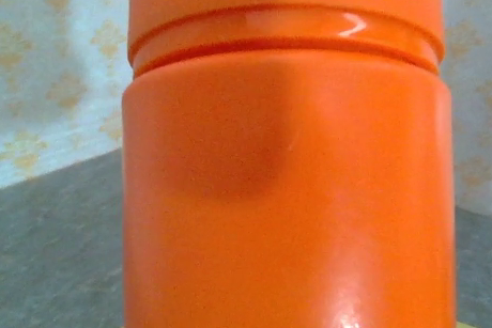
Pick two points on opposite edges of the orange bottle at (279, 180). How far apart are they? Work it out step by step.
Physical span ≈ 4.5 cm
Opposite edges: (123, 180), (451, 180)
Apparent span = 451 − 123 = 328 px
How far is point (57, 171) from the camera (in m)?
0.56
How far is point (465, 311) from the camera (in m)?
0.40
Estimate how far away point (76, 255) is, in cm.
40.5
